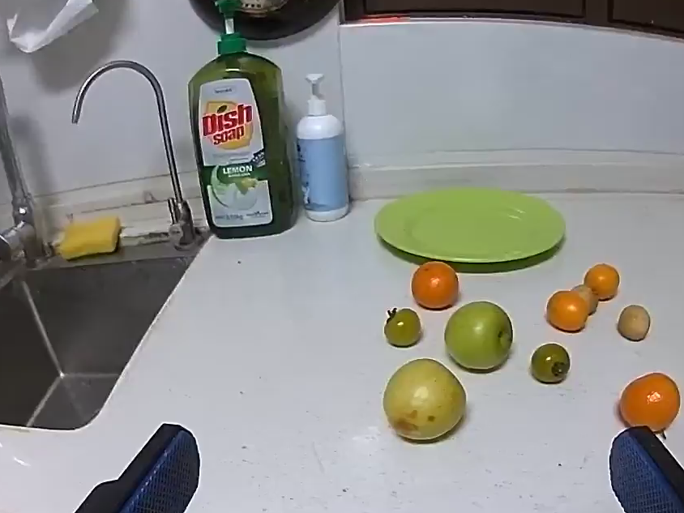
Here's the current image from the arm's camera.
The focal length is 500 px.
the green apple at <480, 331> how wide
4.9cm
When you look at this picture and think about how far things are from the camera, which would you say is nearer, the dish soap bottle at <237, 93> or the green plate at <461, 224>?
the dish soap bottle
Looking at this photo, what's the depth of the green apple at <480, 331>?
34.1cm
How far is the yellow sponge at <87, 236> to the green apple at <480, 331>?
58.6cm
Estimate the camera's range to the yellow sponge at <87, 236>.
61.3cm
